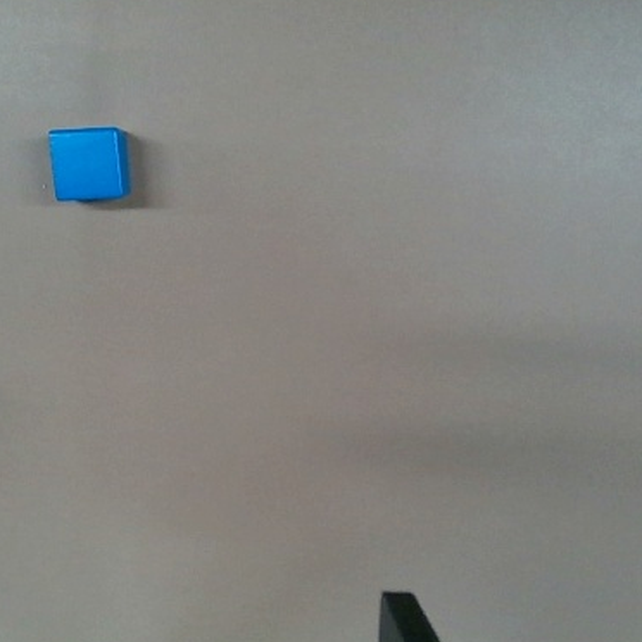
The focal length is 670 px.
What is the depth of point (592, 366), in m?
0.58
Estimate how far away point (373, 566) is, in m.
0.64
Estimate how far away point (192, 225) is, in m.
0.54
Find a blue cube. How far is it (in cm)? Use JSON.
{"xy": [87, 154], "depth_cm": 48.1}
